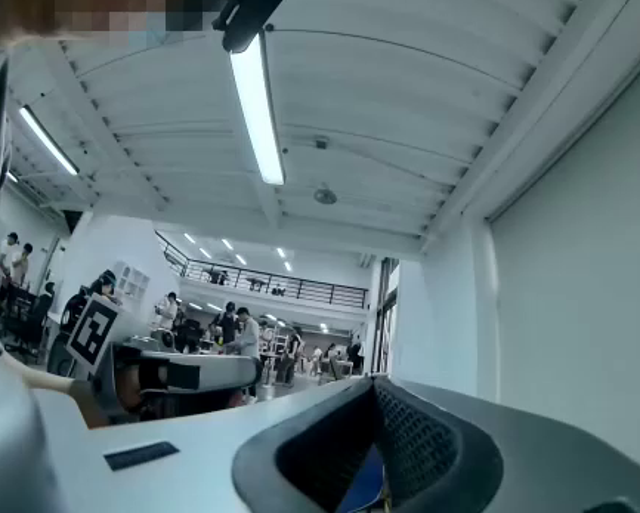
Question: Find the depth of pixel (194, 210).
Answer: 3.096 metres

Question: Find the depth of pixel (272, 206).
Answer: 2.536 metres

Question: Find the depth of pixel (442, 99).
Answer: 1.153 metres

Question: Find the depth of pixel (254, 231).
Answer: 2.867 metres

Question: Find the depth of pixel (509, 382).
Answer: 0.975 metres

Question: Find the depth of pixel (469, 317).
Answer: 1.377 metres

